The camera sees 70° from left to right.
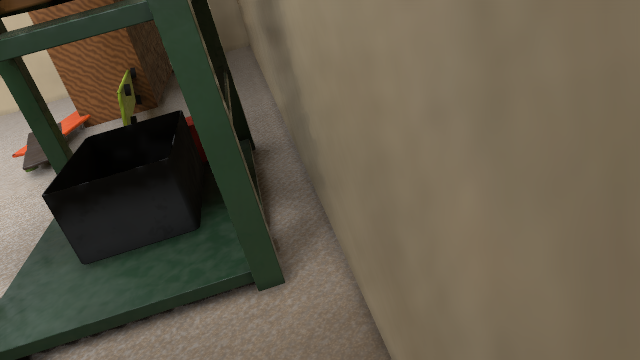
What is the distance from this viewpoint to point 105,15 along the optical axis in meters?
0.843

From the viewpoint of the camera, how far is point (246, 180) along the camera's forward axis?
1015 millimetres

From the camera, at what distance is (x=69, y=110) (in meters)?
3.778

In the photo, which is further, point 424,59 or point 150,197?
point 150,197

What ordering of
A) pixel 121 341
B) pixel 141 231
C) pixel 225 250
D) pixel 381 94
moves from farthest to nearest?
pixel 141 231 > pixel 225 250 > pixel 121 341 > pixel 381 94

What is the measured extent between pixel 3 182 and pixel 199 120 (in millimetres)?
2097

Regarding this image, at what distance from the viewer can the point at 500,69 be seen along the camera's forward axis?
0.617 feet

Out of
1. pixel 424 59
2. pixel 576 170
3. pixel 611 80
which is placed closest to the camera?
pixel 611 80

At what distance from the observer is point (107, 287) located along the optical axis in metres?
1.217

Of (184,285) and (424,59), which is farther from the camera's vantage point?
(184,285)

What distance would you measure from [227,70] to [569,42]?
1803 millimetres

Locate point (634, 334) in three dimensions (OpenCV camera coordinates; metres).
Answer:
(0.107, 0.052, 0.156)

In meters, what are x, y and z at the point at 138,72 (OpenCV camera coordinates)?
(-1.191, -0.705, 3.025)

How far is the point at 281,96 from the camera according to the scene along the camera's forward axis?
183.7cm

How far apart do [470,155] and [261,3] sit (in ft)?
4.130

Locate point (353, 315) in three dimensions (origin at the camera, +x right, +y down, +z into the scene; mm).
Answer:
(73, 294, 998)

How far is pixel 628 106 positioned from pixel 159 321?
1175 mm

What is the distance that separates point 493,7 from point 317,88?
0.570 m

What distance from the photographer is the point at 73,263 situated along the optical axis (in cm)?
137.5

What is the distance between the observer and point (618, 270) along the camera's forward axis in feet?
0.506

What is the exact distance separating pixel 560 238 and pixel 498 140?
0.050 meters

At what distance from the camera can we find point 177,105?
3.053m

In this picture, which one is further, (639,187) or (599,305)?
(599,305)
